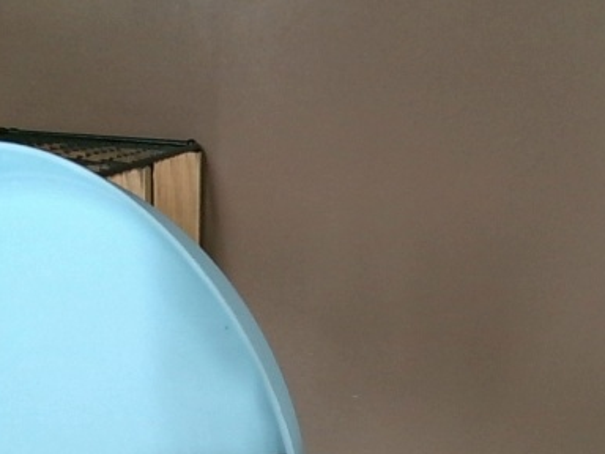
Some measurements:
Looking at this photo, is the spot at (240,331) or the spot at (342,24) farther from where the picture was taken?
spot at (342,24)
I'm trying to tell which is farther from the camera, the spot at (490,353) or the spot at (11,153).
spot at (490,353)
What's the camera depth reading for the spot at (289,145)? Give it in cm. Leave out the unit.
48.6
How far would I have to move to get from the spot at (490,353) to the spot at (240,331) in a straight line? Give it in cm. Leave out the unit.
39.5
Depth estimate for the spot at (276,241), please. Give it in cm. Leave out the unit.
50.3
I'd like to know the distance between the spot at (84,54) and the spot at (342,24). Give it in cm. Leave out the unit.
19.6
